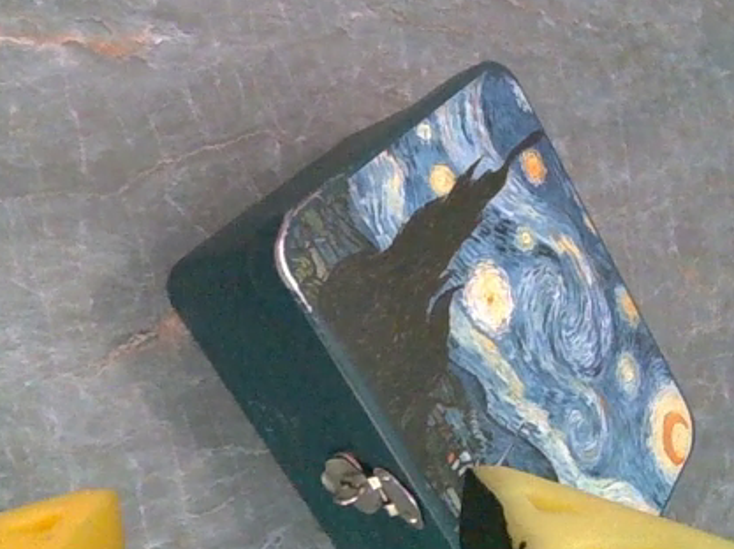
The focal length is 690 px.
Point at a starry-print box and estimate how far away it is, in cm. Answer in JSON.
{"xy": [418, 314], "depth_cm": 20.0}
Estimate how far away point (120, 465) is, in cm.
22.0
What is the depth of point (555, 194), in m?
0.246
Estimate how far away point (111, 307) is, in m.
0.227
